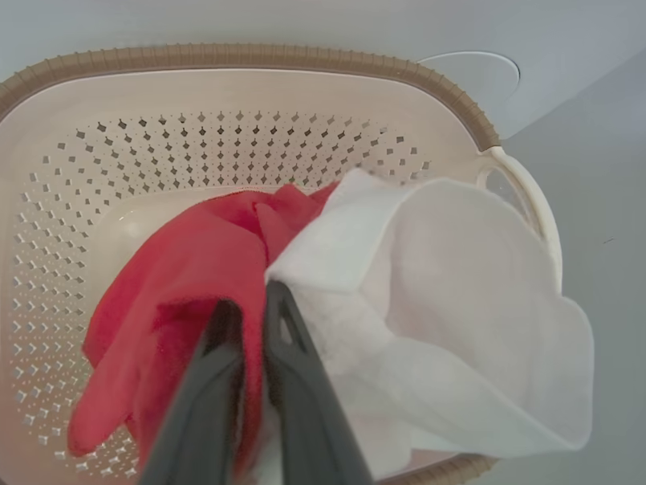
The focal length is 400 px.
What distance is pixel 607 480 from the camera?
40.1 cm

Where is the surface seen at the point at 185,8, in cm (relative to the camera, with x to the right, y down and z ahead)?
(-7.3, -12.5, 19.5)

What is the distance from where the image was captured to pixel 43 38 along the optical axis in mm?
202

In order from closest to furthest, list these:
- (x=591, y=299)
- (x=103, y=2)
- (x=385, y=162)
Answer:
(x=103, y=2)
(x=385, y=162)
(x=591, y=299)

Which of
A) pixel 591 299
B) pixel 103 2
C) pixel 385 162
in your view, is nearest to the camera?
pixel 103 2

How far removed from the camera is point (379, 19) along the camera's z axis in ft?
0.725

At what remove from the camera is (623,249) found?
465mm

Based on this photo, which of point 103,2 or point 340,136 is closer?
point 103,2

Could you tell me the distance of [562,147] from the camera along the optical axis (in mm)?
469

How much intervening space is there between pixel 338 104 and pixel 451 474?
0.202 metres

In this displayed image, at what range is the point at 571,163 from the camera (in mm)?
468

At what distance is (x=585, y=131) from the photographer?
0.487 meters

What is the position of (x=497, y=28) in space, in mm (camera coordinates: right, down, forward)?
(102, -126, 238)

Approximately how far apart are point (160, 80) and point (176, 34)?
29mm

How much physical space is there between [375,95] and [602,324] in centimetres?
36.3

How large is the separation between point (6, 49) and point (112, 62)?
0.276 ft

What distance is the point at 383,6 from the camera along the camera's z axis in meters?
0.212

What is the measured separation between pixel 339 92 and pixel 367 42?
36mm

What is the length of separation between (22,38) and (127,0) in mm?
78

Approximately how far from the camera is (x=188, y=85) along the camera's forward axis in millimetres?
218

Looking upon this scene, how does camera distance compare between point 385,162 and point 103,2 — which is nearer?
point 103,2

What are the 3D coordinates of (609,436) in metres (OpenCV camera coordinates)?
(0.274, 0.186, 0.411)

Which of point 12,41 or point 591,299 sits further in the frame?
point 591,299
